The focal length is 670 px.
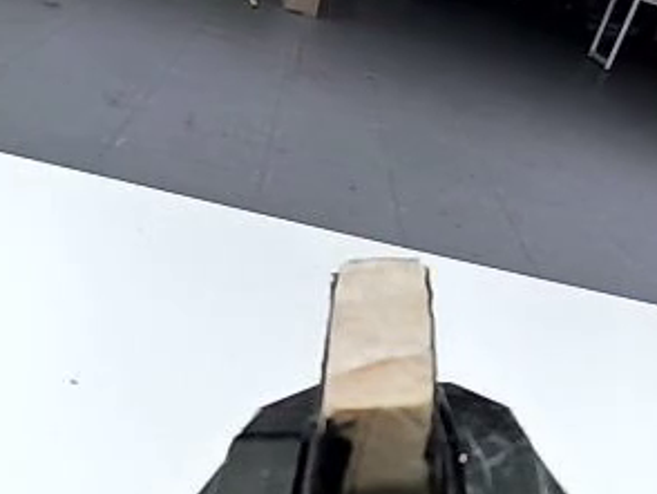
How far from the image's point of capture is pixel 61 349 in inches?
11.73

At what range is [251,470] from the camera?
0.069 metres

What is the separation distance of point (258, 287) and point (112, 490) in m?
0.157

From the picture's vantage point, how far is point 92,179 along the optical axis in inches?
17.13

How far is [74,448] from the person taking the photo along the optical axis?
250 millimetres

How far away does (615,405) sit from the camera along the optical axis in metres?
0.350

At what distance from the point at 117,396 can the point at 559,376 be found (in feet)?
0.760

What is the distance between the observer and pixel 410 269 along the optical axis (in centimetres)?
10.0

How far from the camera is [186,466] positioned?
0.253 m

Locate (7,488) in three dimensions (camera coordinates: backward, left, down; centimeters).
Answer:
(-23.0, 10.7, 8.1)

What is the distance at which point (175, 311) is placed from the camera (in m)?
0.338

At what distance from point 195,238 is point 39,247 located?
3.15 inches

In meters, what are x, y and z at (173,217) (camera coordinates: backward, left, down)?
(-0.419, 0.090, -0.015)

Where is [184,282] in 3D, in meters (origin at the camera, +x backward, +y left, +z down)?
(-0.362, 0.074, 0.020)

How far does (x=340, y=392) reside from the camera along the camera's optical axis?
0.245ft

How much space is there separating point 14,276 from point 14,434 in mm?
106

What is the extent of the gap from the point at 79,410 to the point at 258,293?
0.402 feet

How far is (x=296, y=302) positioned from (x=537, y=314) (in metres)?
0.162
